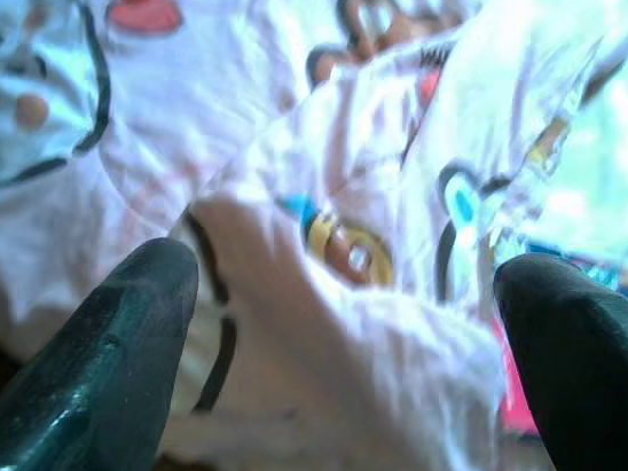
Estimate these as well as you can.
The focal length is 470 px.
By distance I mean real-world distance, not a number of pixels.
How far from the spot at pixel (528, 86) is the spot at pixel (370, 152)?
17.9cm

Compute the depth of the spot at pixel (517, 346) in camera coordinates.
9.2cm

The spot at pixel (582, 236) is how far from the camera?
41.5cm

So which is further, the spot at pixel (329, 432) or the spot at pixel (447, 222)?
the spot at pixel (447, 222)

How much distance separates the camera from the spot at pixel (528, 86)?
41.3cm

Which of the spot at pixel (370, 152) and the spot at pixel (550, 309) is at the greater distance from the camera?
the spot at pixel (370, 152)

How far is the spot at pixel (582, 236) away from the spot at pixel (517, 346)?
38.3cm

